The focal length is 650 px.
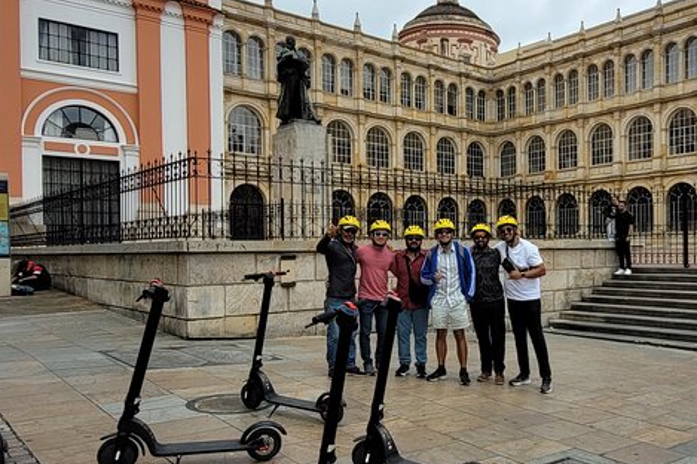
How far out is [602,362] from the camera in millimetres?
8607

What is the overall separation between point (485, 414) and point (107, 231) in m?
10.5

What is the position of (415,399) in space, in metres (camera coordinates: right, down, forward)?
(0.65, 1.62, 6.21)

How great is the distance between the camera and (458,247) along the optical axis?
7218 mm

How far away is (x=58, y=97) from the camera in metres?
27.3

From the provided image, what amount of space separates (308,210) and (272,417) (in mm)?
6517

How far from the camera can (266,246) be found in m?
10.0

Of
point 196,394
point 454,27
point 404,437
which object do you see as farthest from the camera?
point 454,27

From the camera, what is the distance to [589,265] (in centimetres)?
1381

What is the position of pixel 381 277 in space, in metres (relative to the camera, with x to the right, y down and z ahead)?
(0.39, 0.53, 7.55)

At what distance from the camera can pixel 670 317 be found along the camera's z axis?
11330mm

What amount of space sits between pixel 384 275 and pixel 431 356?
6.90 feet

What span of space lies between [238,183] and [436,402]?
34.1 m

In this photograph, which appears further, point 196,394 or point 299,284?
point 299,284

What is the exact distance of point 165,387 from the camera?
21.5 ft

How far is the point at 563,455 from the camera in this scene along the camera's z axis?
4.45 meters

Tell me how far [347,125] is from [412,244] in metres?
39.0

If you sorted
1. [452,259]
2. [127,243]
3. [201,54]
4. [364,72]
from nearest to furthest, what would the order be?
[452,259]
[127,243]
[201,54]
[364,72]

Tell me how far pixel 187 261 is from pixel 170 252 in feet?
1.64

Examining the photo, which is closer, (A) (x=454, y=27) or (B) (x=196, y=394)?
(B) (x=196, y=394)

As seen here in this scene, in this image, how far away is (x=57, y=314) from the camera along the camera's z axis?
12.2 m

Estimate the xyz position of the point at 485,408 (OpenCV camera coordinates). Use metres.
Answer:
(1.26, 1.63, 5.89)

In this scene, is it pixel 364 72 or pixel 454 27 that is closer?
pixel 364 72
